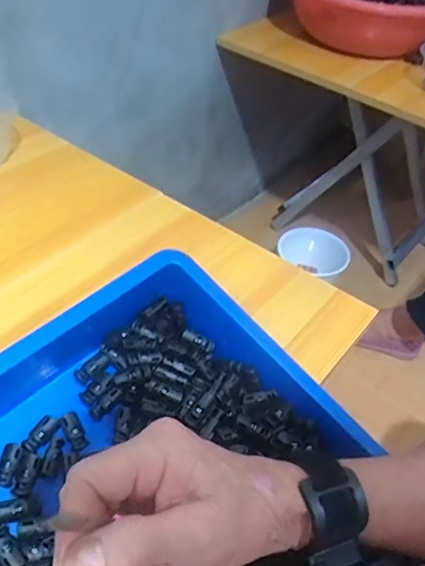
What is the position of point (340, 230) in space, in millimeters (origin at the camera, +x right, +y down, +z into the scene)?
(382, -155, 1571)

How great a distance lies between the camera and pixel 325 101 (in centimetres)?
125.2

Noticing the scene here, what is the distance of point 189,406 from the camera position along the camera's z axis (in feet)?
1.258

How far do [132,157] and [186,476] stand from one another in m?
0.894

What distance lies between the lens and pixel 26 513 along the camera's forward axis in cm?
32.4

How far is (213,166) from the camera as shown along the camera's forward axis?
133.1 cm

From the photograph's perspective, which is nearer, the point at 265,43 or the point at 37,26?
the point at 37,26

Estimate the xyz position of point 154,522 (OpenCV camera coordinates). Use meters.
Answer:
(-0.027, 0.112, 0.239)

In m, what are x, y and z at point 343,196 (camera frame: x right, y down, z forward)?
(0.350, -0.229, 1.413)

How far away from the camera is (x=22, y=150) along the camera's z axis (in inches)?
27.99

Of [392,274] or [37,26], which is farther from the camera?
[392,274]

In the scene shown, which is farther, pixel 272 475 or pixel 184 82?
pixel 184 82

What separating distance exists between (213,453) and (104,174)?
49.1 cm

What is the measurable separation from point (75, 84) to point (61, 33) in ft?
0.293

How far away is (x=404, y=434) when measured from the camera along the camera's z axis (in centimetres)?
104.0

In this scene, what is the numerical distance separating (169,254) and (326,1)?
0.865 meters

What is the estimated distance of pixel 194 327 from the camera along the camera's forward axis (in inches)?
16.80

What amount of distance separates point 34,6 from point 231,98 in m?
0.590

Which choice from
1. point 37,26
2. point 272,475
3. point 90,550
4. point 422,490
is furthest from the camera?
point 37,26

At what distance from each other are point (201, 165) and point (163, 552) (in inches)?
43.78

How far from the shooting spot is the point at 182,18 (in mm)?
980

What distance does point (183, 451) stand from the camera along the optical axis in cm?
25.2

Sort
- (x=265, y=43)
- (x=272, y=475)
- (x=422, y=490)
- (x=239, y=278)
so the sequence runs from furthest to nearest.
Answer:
1. (x=265, y=43)
2. (x=239, y=278)
3. (x=422, y=490)
4. (x=272, y=475)
